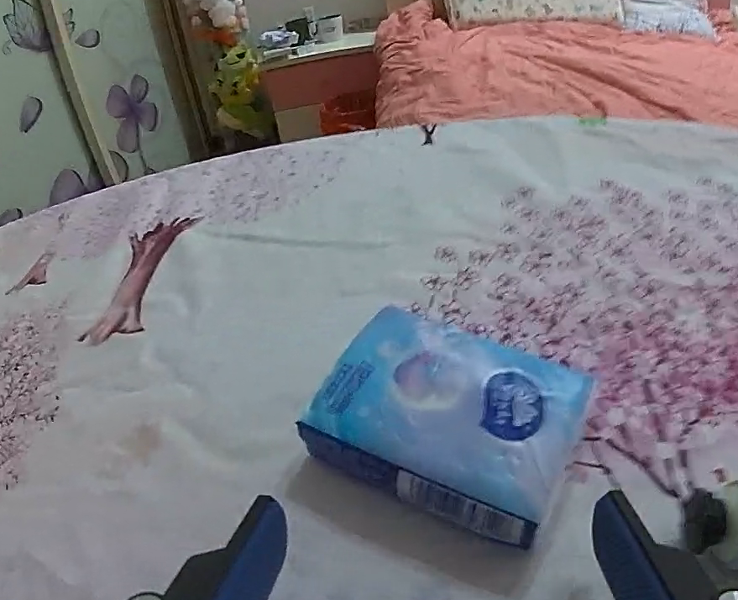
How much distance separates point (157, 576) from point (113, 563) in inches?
0.72

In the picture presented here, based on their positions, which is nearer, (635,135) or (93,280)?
(93,280)

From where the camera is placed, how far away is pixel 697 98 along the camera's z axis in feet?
3.42

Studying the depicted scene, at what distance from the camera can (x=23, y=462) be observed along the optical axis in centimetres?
17.0

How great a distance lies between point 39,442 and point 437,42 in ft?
4.99

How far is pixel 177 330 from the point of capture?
0.21m

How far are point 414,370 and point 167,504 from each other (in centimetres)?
9.0

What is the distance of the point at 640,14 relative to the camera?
1542mm

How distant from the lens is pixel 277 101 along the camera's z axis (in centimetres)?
180.6

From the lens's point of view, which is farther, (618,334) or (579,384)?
(618,334)

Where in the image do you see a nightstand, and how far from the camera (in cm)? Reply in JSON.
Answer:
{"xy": [311, 72], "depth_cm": 172.5}

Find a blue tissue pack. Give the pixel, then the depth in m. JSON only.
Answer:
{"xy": [450, 417], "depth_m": 0.131}

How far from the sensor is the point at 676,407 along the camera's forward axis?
142 millimetres

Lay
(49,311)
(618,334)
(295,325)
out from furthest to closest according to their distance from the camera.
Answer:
(49,311)
(295,325)
(618,334)

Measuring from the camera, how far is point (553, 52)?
1.32 m

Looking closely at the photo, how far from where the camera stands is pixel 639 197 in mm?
235

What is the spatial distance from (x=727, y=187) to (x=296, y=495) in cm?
27.2

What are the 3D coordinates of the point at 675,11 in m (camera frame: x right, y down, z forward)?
(1.111, -1.186, 1.521)

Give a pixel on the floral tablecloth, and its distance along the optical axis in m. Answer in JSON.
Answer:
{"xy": [110, 417], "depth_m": 0.180}

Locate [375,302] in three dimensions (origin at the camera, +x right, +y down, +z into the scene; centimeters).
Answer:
(0.3, 0.1, 20.2)
